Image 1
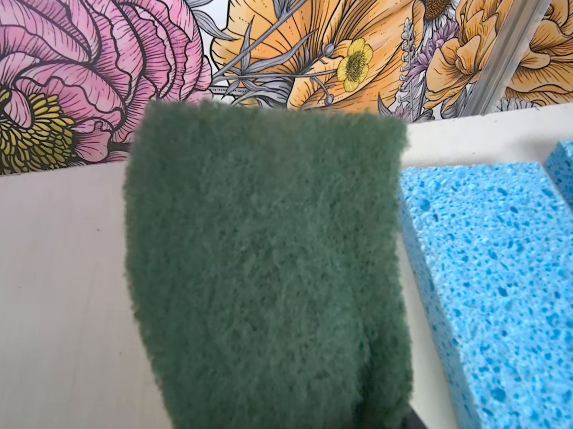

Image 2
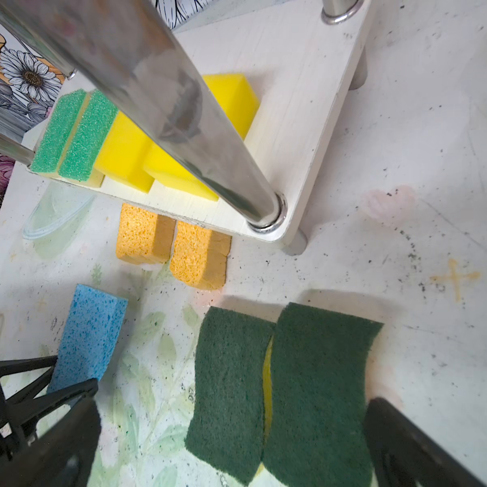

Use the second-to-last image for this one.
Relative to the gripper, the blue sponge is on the right.
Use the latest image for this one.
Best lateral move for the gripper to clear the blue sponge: right.
